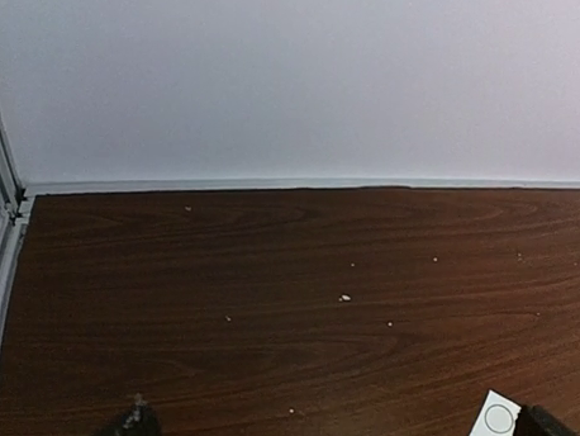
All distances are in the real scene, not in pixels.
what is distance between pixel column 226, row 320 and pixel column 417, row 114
Roughly 0.363 metres.
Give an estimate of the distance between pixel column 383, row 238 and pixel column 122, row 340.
Roughly 0.326 metres.
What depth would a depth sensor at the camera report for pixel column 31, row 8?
Roughly 0.355 metres.
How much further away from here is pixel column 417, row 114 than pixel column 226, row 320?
Roughly 0.138 metres.
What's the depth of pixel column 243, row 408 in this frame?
Roughly 0.349 metres.
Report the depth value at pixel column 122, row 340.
Roughly 0.375 metres.
